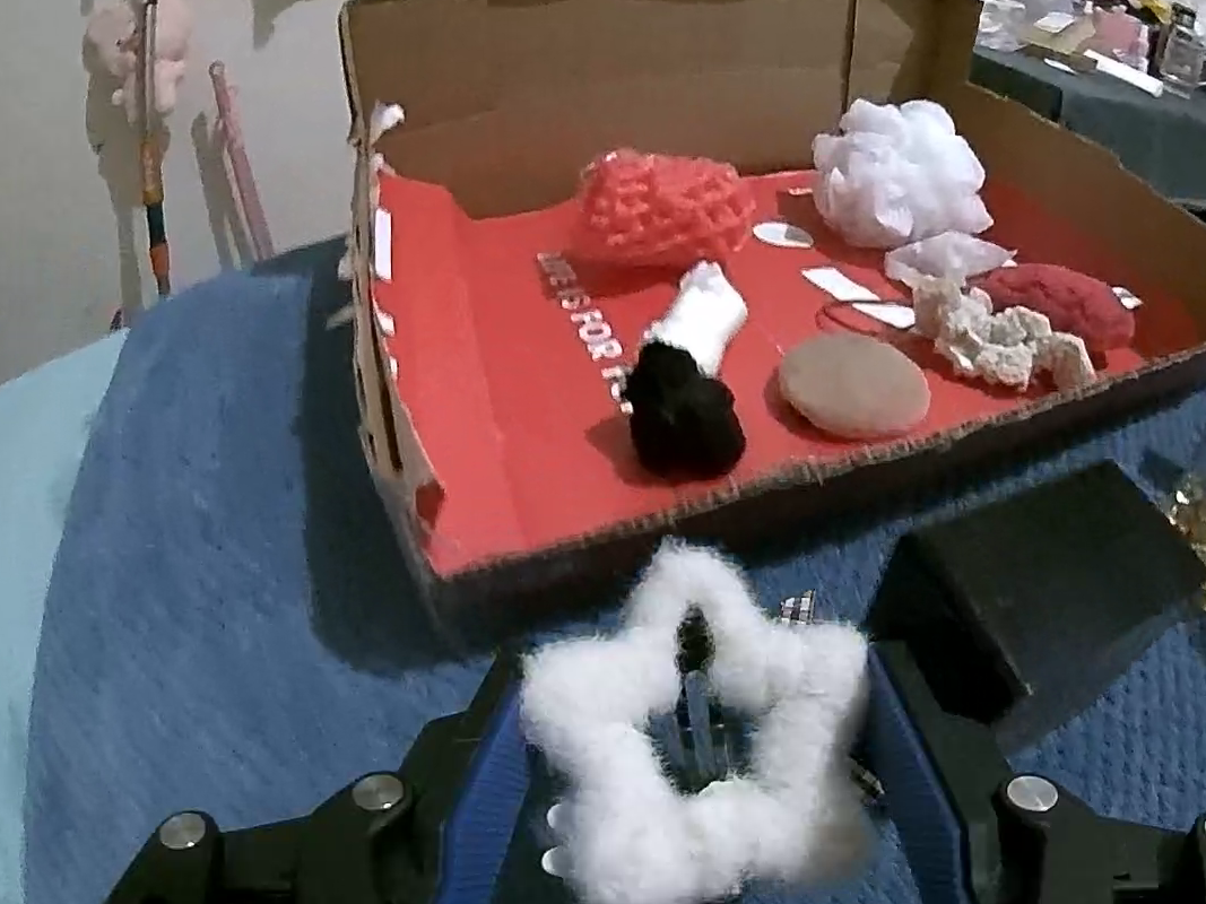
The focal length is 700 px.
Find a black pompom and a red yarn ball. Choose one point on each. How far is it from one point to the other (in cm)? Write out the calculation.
Black pompom: pixel (684, 423), depth ≈ 20.4 cm
Red yarn ball: pixel (1079, 305), depth ≈ 26.8 cm
Offset across the image ≈ 18.2 cm
Depth offset = 26.8 - 20.4 = 6.4 cm
Straight-line distance = √(offset across the image² + depth offset²) = √(18.2² + 6.4²) = 19.3 cm
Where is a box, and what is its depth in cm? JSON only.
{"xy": [514, 76], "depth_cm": 30.3}
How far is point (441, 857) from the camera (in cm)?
6.7
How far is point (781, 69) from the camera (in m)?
0.36
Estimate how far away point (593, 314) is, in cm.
28.4
